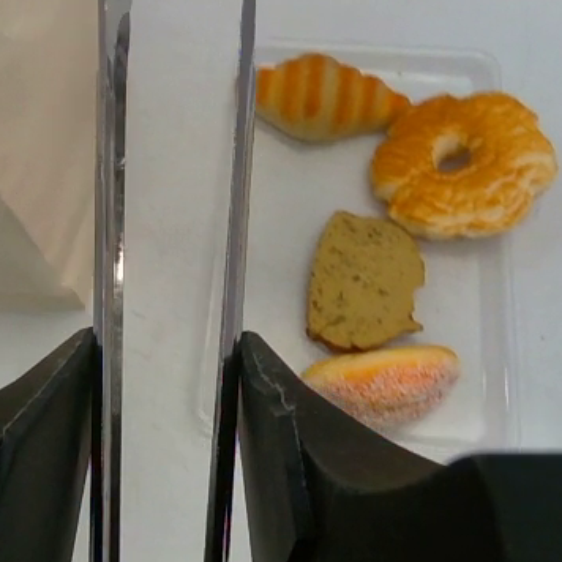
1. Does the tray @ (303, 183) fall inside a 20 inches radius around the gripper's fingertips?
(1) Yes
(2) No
(1) Yes
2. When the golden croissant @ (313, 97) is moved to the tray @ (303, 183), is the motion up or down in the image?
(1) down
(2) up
(1) down
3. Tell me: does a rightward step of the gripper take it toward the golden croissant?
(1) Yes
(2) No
(1) Yes
